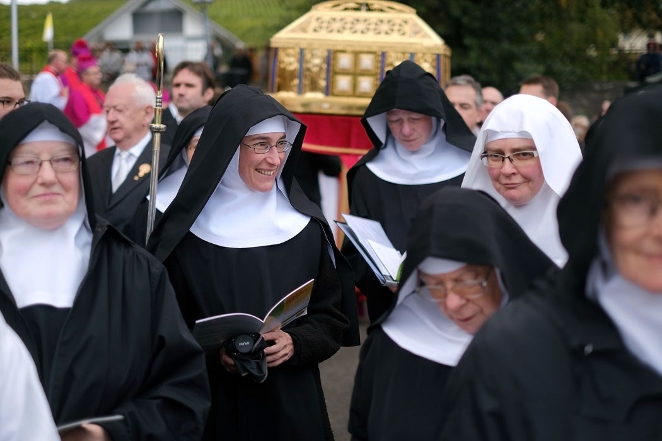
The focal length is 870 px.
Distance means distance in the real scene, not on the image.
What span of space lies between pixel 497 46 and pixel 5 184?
483 inches

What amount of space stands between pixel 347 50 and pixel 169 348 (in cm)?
528

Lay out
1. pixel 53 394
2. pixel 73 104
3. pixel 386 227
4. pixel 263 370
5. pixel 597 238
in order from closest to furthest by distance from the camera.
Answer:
pixel 597 238
pixel 53 394
pixel 263 370
pixel 386 227
pixel 73 104

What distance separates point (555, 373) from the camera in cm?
186

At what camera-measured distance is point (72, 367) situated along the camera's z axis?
2664 mm

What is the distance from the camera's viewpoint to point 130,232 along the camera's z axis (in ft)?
14.7

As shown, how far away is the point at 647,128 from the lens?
177cm

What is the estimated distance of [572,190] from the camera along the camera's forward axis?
6.11 feet

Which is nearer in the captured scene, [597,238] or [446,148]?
[597,238]

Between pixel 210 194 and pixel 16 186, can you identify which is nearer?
pixel 16 186

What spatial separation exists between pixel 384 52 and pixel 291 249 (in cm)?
437

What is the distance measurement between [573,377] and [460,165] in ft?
10.1

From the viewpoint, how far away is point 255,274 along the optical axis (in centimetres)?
350

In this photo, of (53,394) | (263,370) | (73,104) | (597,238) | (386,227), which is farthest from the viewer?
(73,104)

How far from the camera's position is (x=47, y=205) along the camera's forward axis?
2.74 m

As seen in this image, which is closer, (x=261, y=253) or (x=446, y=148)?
(x=261, y=253)

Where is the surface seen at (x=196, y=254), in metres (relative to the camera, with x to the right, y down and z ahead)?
(-0.54, 0.14, 3.51)

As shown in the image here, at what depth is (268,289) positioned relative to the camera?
11.4 feet

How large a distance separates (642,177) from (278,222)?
203 cm

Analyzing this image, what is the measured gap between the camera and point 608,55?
62.6ft

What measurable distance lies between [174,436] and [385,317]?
0.78 metres

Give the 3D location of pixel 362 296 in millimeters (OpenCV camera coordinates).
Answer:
(277, 660, 7547)

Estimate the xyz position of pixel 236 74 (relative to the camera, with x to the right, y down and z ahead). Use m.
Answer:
(-2.25, -3.45, 20.56)
